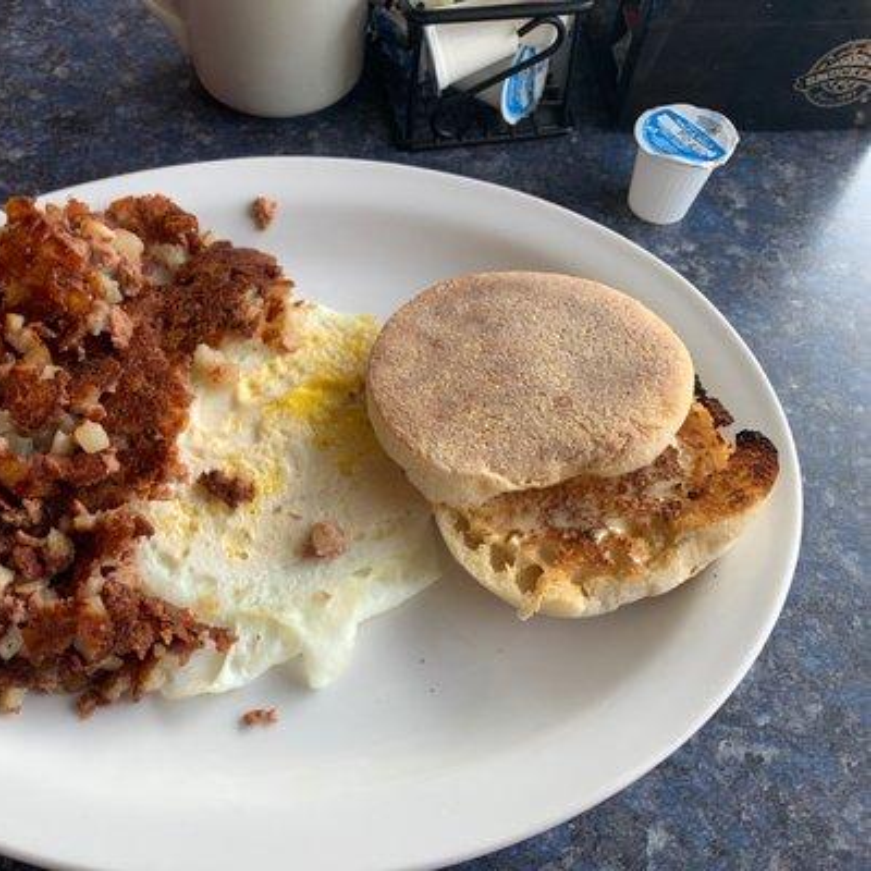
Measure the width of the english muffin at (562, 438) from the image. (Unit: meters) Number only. 0.091
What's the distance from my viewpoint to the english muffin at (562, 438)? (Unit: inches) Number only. 15.7
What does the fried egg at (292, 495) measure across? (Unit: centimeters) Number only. 11.1
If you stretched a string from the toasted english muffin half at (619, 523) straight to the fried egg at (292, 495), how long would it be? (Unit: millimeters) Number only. 96
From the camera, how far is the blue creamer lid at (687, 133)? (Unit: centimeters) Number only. 50.4
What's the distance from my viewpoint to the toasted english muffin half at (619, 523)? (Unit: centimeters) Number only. 40.5
